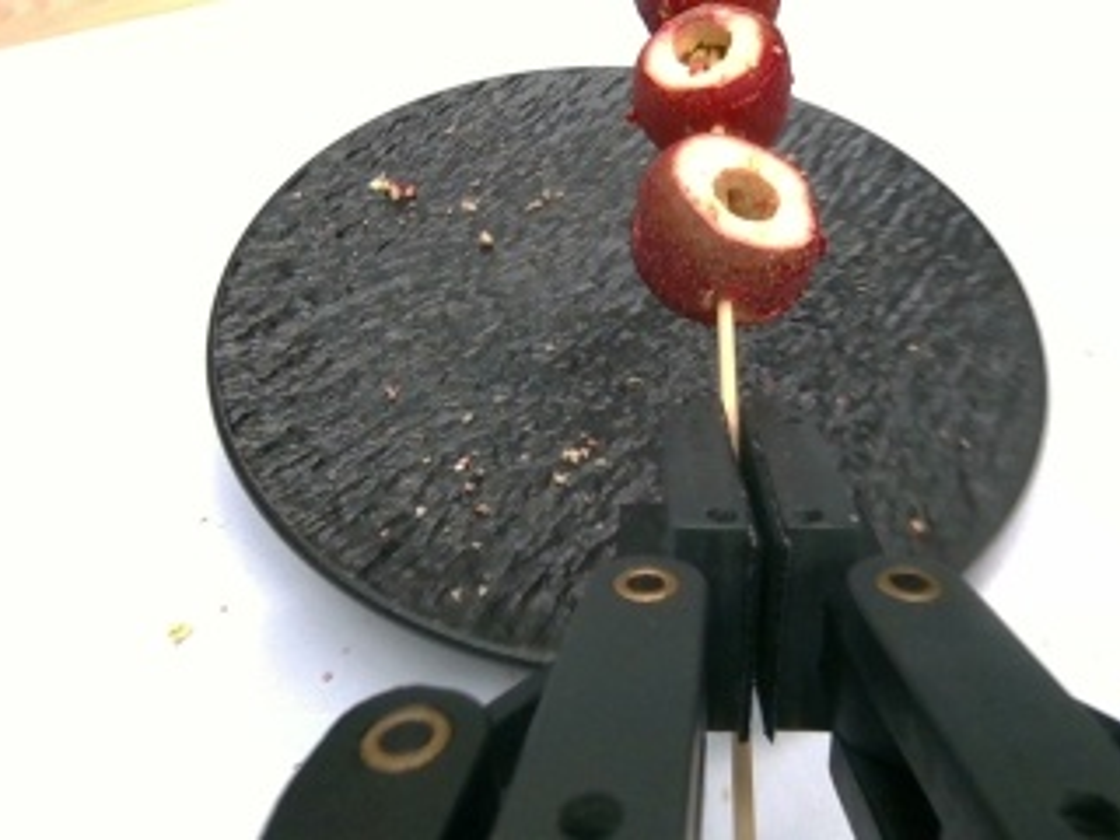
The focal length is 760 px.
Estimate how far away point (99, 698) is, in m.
0.147
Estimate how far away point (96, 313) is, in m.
0.206
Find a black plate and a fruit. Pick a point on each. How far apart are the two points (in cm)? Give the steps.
Black plate: pixel (449, 376), depth ≈ 18.7 cm
Fruit: pixel (729, 236), depth ≈ 9.4 cm
Difference across the image ≈ 6.1 cm
Depth difference = 18.7 - 9.4 = 9.3 cm
Total distance = √(difference across the image² + depth difference²) = √(6.1² + 9.3²) = 11.1 cm
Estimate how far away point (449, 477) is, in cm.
16.7
